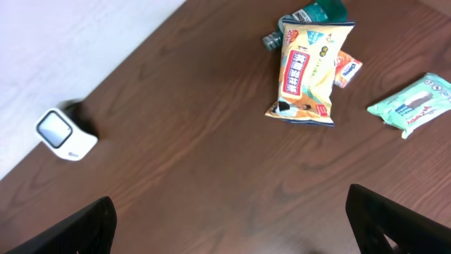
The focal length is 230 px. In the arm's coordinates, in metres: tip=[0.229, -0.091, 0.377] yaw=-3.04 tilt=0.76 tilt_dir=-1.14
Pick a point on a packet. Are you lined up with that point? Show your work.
Packet: at (414, 106)
Spot straight below the gripper: (281, 196)
Offset right in the picture: about 0.236 m
Offset up in the picture: about 0.153 m
Picture right, in the arm's axes = (cos(yaw), sin(yaw)) = (cos(-3.04), sin(-3.04)) = (-0.995, -0.101)
Picture up, in the arm's axes = (-sin(yaw), cos(yaw)) = (0.101, -0.995)
Move = offset right * picture right + offset up * picture up = 0.236 * (-0.995, -0.101) + 0.153 * (0.101, -0.995) = (-0.219, -0.176) m
New position = tip + move = (0.229, -0.091) + (-0.219, -0.176) = (0.010, -0.267) m
Length of the move = sqrt((-0.219)^2 + (-0.176)^2) = 0.281 m
Lined up (within 0.02 m)? 0.281 >= 0.02, so no
